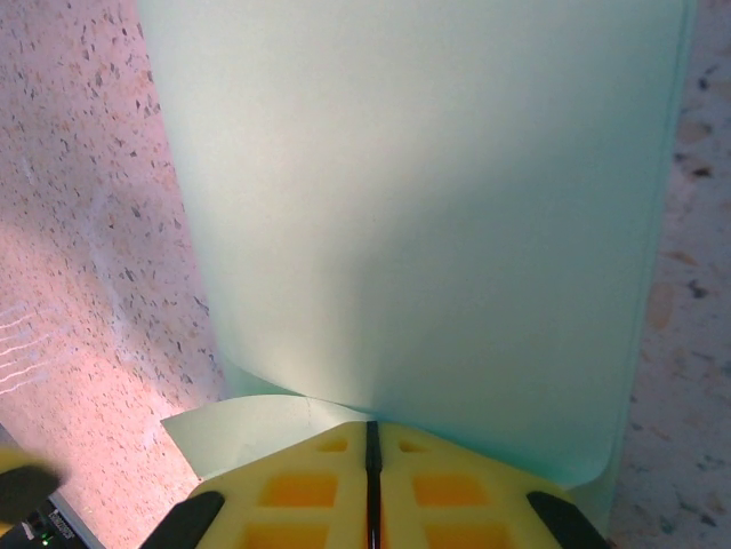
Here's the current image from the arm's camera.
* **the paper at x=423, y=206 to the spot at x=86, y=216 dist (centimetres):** 13
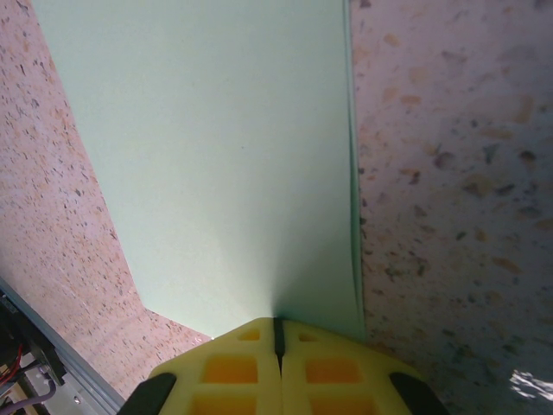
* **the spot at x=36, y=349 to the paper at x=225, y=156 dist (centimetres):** 42
